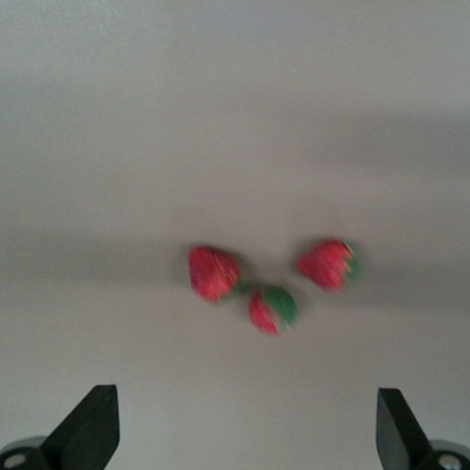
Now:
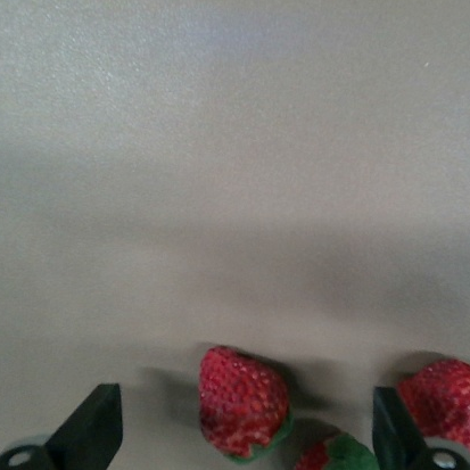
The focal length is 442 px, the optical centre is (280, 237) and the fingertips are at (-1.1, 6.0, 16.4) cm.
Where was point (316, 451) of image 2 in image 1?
[257, 297]
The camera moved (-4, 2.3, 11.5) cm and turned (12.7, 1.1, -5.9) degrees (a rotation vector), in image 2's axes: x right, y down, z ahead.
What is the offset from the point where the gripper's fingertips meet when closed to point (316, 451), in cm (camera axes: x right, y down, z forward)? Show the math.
Same point in image 1: (257, 297)
Lens distortion: small
Corrected for the turn = (257, 297) rotated by (-12.7, -1.1, 5.9) degrees = (235, 398)
Shift in x = 235 − 316 = -81 px
Pixels from centre = 235 − 280 = -45 px
Depth = (focal length × move right − pixels from centre × move ahead) / shift = (442 × (-4) − (-45) × 11.5) / (-81) = (-1768 − (-517.5)) / (-81) = -1250.5 / (-81) = 15.4 cm
Right of the camera = (x − centre x) × depth / focal length = (316 − 280) × 15.4 / 442 = 1.3 cm
Down from the camera = (y − centre y) × depth / focal length = (451 − 237) × 15.4 / 442 = 7.5 cm
Offset = (right, down, depth) − fingertips = (1.3, 7.5, 15.4) − (-1.1, 6.0, 16.4) = (2.4, 1.5, -1.0) cm
Would the fingertips close on that exact spot? maybe
